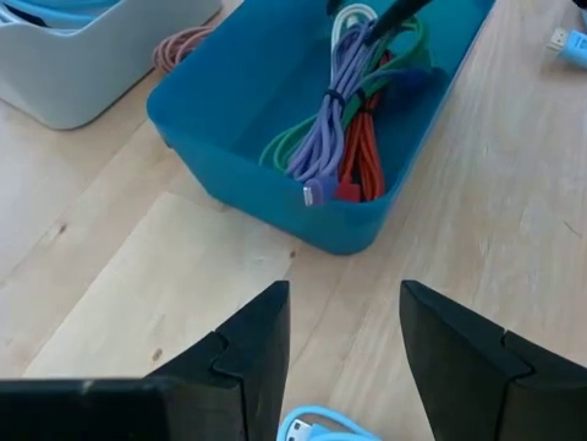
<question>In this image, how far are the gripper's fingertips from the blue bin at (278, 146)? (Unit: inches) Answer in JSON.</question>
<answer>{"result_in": 5.9}</answer>
